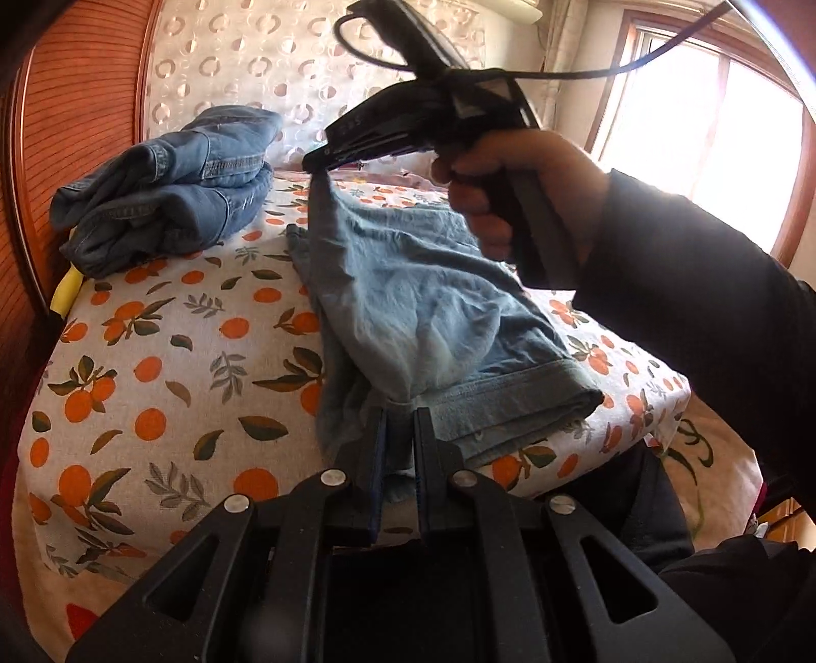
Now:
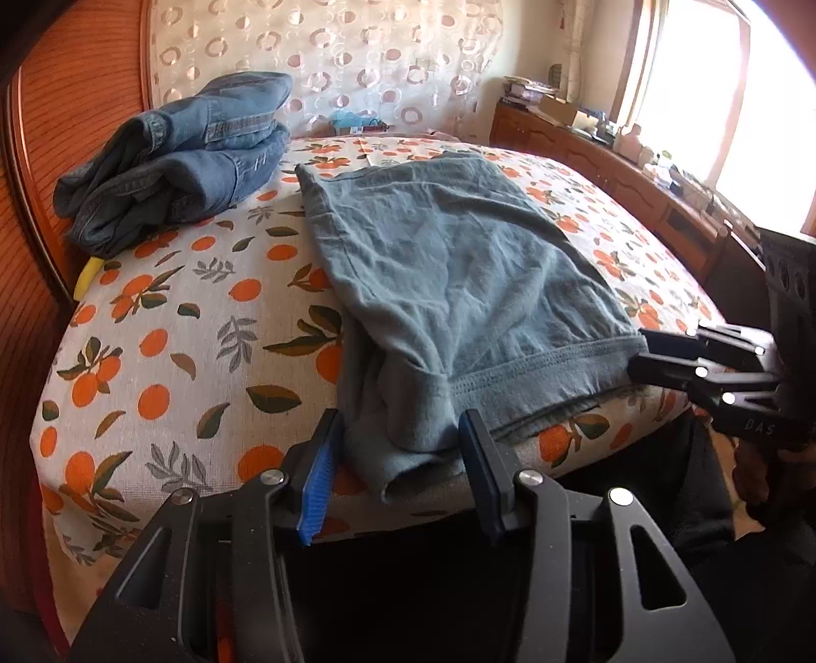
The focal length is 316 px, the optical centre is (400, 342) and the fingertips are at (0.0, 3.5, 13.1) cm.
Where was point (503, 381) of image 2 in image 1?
[456, 400]
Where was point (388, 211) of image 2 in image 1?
[363, 260]
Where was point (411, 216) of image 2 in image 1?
[383, 266]
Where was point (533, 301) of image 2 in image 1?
[490, 341]
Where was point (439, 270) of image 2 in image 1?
[409, 315]
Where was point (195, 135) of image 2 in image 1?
[194, 171]
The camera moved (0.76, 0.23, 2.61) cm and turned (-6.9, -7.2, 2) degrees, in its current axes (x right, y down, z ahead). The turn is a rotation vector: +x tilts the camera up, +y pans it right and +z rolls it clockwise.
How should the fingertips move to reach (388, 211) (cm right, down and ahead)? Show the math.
Match in image 1: (363, 260)
Lens distortion: too large to triangulate
Depth ≈ 22.5 cm
Right of the camera ≈ -0.9 cm
Down from the camera ≈ -9.9 cm
Offset = (right, down, depth) - fingertips = (-0.9, -9.9, 22.5) - (0.0, 3.5, 13.1) = (-0.9, -13.4, 9.4) cm
Between the fingers? no
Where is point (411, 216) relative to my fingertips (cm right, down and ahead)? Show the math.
Match in image 1: (383, 266)
Lens distortion: too large to triangulate
Depth ≈ 22.5 cm
Right of the camera ≈ 0.9 cm
Down from the camera ≈ -9.5 cm
Offset = (right, down, depth) - fingertips = (0.9, -9.5, 22.5) - (0.0, 3.5, 13.1) = (0.9, -13.0, 9.4) cm
Between the fingers? no
